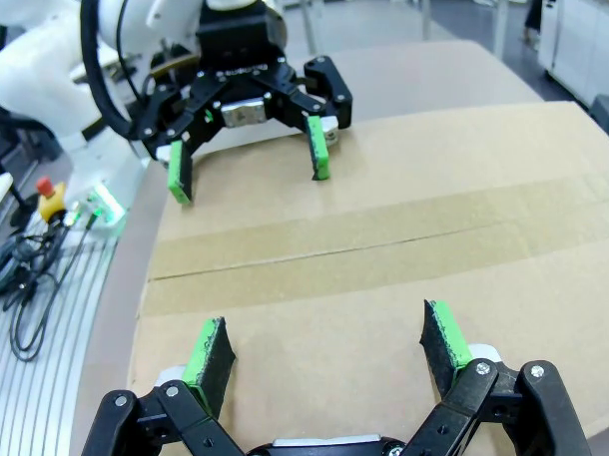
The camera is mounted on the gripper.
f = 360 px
Operator: What depth does the camera see the box at (389,238) at?
A: 33 centimetres
B: 18 centimetres
Robot: B
Operator: what's the real distance point (435,286) to the box at (389,238)
A: 2 centimetres
B: 4 centimetres
C: 1 centimetre
Robot: B
Operator: Depth-wise, which is further back, point (314,102) or point (132,378)?
A: point (132,378)
B: point (314,102)
Robot: B
Operator: How far is point (143,222) from me, looking through this camera?
A: 67 centimetres
B: 41 centimetres
Robot: B
Operator: how far apart point (143,222) and point (317,385)
A: 25 centimetres
B: 35 centimetres
C: 17 centimetres
Robot: B
Operator: What's the depth of point (317,385) in this frame?
A: 14 centimetres
B: 26 centimetres
Robot: A
